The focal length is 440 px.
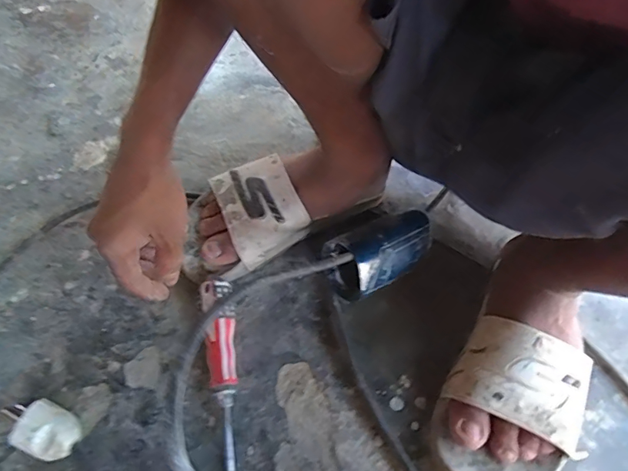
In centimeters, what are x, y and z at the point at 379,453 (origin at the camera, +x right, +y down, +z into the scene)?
(5.4, 18.3, 38.6)

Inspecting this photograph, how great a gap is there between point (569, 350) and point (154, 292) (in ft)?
1.180

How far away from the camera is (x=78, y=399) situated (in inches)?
14.90

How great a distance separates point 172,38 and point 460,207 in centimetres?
38.0

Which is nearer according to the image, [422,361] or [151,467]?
[151,467]

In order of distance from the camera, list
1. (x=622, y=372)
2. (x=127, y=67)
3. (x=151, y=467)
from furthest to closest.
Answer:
(x=127, y=67) > (x=622, y=372) > (x=151, y=467)

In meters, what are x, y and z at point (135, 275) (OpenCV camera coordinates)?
(-0.153, 0.034, 0.369)

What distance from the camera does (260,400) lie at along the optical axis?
0.394 m

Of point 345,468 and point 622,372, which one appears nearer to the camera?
point 345,468

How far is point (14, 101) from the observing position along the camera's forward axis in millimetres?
556

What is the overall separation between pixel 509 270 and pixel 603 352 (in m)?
0.140

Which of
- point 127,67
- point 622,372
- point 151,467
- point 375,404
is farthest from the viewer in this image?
point 127,67

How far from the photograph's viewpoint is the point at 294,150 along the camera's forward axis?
56.4 cm

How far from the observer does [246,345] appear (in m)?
0.421

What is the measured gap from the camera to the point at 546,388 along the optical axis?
0.377m

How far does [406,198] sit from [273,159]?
17.5 cm

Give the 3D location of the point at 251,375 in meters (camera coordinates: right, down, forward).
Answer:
(-0.058, 0.127, 0.407)

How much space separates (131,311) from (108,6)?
1.913 feet

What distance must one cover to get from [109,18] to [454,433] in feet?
2.490

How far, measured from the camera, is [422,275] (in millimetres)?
483

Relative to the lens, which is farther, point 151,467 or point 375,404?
point 375,404

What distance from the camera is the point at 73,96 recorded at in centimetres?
57.2

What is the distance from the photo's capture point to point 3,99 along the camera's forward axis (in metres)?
0.560
